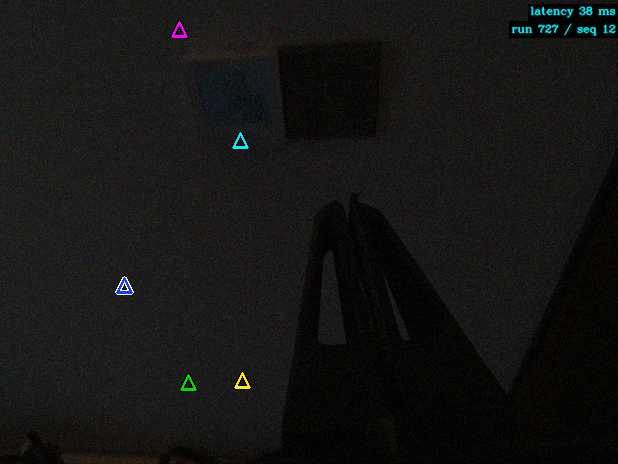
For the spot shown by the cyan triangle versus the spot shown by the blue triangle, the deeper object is the spot shown by the blue triangle.
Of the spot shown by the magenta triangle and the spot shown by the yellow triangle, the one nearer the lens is the spot shown by the magenta triangle.
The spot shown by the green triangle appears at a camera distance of 61.5 centimeters.
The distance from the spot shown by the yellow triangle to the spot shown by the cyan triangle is 37.4 centimeters.
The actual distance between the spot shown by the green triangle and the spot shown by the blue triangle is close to 19.5 centimeters.
